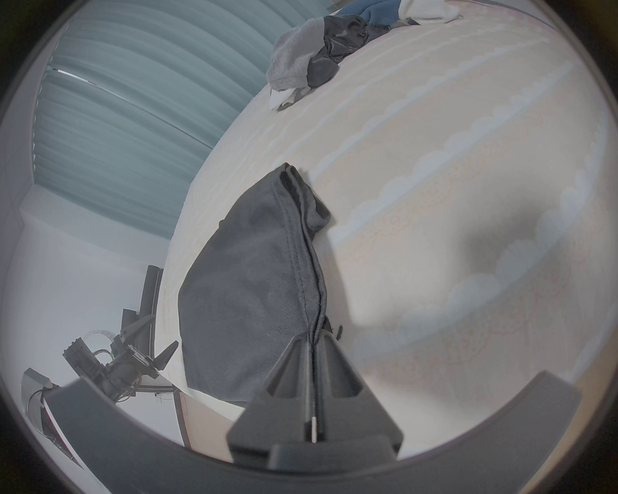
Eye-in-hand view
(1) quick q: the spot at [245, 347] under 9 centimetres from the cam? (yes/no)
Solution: no
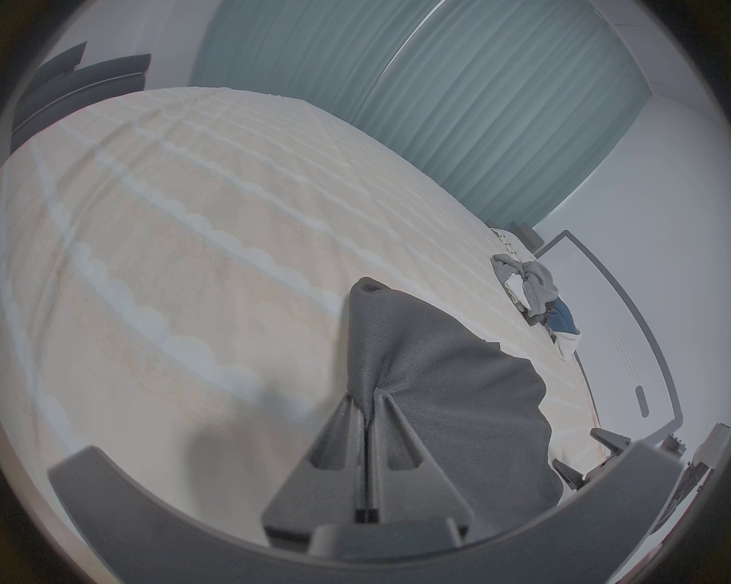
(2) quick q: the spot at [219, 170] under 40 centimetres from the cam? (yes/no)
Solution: yes
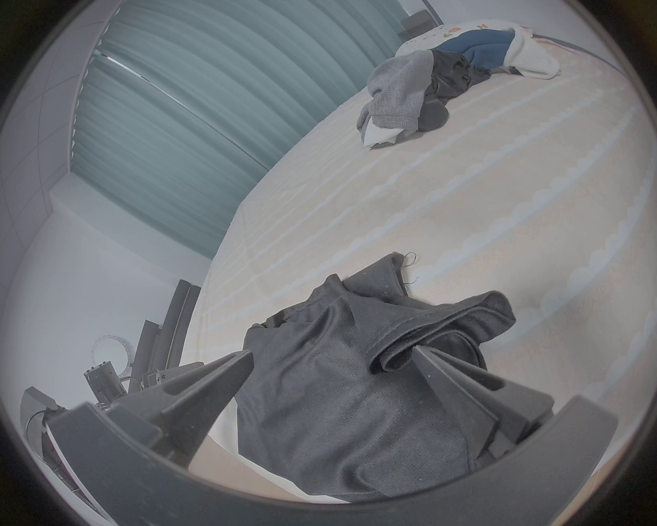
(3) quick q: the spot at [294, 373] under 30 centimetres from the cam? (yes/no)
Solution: yes
